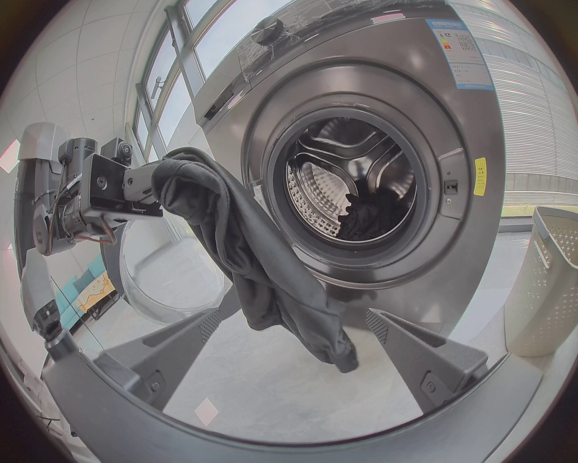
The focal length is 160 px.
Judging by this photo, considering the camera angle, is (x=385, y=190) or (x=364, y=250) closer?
(x=364, y=250)

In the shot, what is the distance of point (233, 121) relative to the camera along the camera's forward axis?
0.941 feet

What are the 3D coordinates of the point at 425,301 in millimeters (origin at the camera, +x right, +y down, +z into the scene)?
(307, 161, 267)

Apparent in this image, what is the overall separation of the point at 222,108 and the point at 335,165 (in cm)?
38.4

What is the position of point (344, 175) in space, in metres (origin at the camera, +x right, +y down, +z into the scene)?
(0.187, -0.188, 0.505)

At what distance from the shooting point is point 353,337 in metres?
0.442

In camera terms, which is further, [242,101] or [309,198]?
[309,198]

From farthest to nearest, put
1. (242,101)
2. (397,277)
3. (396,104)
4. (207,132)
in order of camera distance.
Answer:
(207,132) → (397,277) → (242,101) → (396,104)

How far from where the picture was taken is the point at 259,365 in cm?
44.8

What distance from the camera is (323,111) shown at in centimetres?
20.3

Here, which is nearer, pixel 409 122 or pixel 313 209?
pixel 409 122

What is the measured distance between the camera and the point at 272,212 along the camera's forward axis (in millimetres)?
381

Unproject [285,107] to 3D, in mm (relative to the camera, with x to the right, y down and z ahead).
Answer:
(-8, -216, 231)

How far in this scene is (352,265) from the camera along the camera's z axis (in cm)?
33.7

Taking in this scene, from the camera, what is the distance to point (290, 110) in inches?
9.13

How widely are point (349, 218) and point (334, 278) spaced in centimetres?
16.8

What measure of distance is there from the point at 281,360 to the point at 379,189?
26.50 inches

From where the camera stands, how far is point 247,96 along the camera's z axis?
240 millimetres

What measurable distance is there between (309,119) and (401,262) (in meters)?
0.311

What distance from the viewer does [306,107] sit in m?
0.216

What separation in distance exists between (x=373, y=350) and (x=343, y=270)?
30.3cm

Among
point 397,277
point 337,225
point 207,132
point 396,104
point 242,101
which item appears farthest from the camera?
point 337,225

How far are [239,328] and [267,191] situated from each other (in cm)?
62.4
